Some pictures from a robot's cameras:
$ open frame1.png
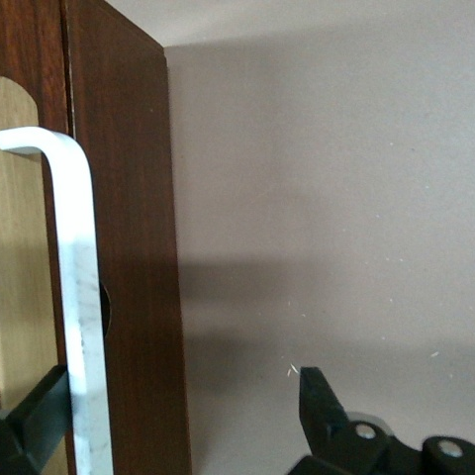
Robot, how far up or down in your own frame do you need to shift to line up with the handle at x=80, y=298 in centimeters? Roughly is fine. up: 5
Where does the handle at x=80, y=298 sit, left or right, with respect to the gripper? left
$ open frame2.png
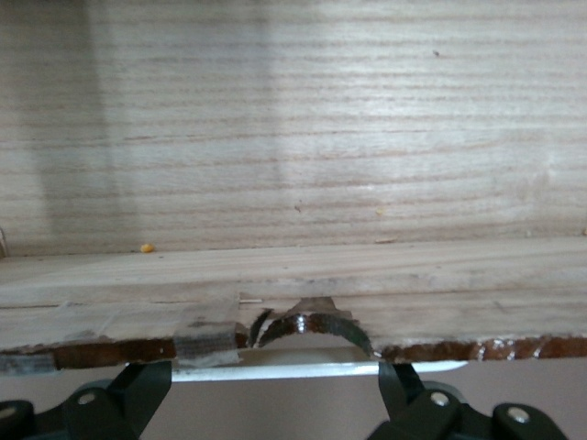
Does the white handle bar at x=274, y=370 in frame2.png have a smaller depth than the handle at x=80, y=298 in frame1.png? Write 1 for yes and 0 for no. 0
